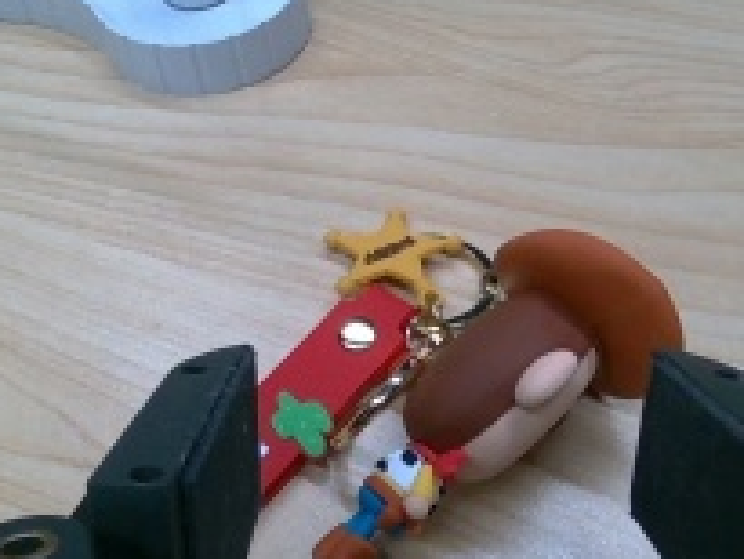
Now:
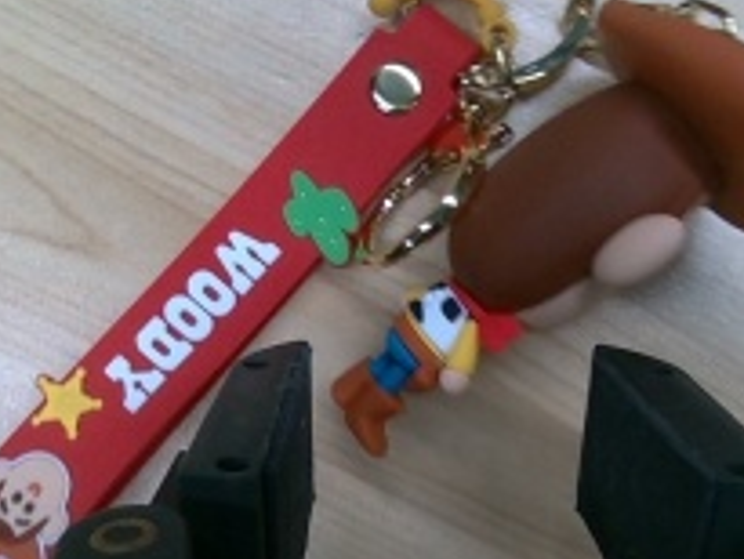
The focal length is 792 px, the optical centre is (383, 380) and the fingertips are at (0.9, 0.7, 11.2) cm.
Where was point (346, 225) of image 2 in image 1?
[322, 428]
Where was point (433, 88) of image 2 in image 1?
[386, 334]
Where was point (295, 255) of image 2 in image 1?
[281, 452]
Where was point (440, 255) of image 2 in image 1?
[398, 432]
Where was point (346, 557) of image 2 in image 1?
out of view
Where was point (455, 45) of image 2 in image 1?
[400, 308]
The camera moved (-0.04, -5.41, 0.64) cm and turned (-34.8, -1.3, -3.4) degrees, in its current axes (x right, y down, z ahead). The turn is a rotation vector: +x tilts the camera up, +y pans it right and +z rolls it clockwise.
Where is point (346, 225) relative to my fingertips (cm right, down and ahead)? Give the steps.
In image 1: (322, 428)
Lens distortion: small
Corrected for the turn = (322, 428) rotated by (34.8, 1.3, 3.4) degrees = (345, -106)
Parallax in y = -106 - 225 = -331 px
Pixels from centre = -106 - 380 = -486 px
Depth = (focal length × move down - pixels from centre × move ahead) / parallax = (792 × (-5.41) - (-486) × 0.64) / (-331) = (-4284.72 - (-311.04)) / (-331) = -3973.68 / (-331) = 12.0 cm
Right of the camera = (x - centre x) × depth / focal length = (346 - 383) × 12.0 / 792 = -0.6 cm
Down from the camera = (y - centre y) × depth / focal length = (225 - 380) × 12.0 / 792 = -2.3 cm
Offset = (right, down, depth) - fingertips = (-0.6, -2.3, 12.0) - (0.9, 0.7, 11.2) = (-1.5, -3.0, 0.8) cm
Between the fingers? no
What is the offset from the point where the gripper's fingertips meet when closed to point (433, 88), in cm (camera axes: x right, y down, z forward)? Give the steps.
In image 1: (386, 334)
Lens distortion: small
Corrected for the turn = (386, 334) rotated by (34.8, 1.3, 3.4) degrees = (429, -240)
Parallax in y = -240 - 88 = -328 px
Pixels from centre = -240 - 380 = -620 px
Depth = (focal length × move down - pixels from centre × move ahead) / parallax = (792 × (-5.41) - (-620) × 0.64) / (-328) = (-4284.72 - (-396.8)) / (-328) = -3887.92 / (-328) = 11.9 cm
Right of the camera = (x - centre x) × depth / focal length = (433 - 383) × 11.9 / 792 = 0.8 cm
Down from the camera = (y - centre y) × depth / focal length = (88 - 380) × 11.9 / 792 = -4.4 cm
Offset = (right, down, depth) - fingertips = (0.8, -4.4, 11.9) - (0.9, 0.7, 11.2) = (-0.1, -5.1, 0.7) cm
Between the fingers? no
